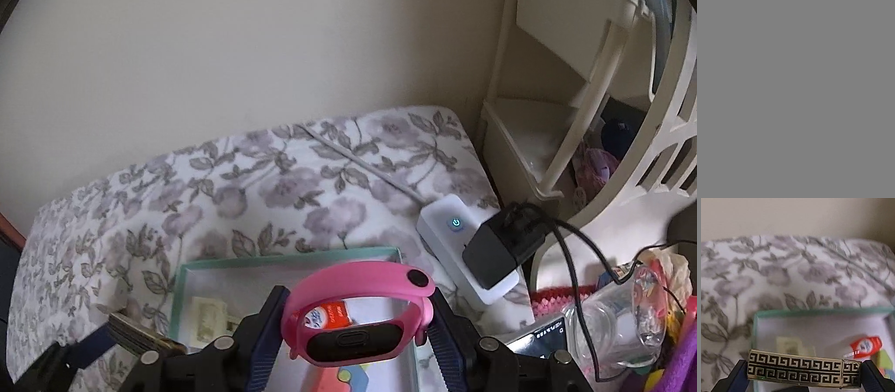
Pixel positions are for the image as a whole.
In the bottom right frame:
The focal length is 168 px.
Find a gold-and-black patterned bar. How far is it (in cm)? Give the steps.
Pixel: (805, 370)
Edges: (802, 385), (805, 356)
Apparent size = √((805 - 802)² + (385 - 356)²) = 29 px
Actual size ≈ 2.0 cm
Distance = focal length · actual size / apparent size = 168 · 2.0 / 29 = 11.6 cm
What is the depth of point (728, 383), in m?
0.082
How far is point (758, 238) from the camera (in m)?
0.348
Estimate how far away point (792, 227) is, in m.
0.366
